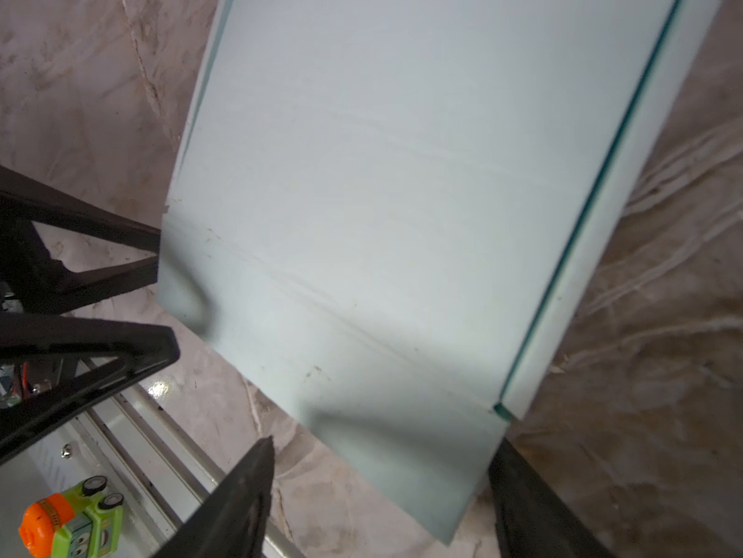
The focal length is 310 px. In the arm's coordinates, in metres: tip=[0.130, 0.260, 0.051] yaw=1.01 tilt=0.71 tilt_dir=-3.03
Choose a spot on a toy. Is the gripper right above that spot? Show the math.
Toy: at (70, 526)
Where the gripper would land: (377, 454)
Offset right in the image: about -0.210 m
Offset up in the image: about -0.083 m
Image right, in the arm's axes = (cos(yaw), sin(yaw)) = (cos(1.01), sin(1.01)) = (0.532, 0.847)
Image up, in the arm's axes = (-sin(yaw), cos(yaw)) = (-0.847, 0.532)
Move = offset right * image right + offset up * image up = -0.210 * (0.532, 0.847) + (-0.083) * (-0.847, 0.532) = (-0.041, -0.222) m
Goal = tip + move = (0.130, 0.260) + (-0.041, -0.222) = (0.089, 0.038) m
Distance to move = sqrt((-0.041)^2 + (-0.222)^2) = 0.226 m
Lined up (within 0.02 m)? 0.226 >= 0.02, so no
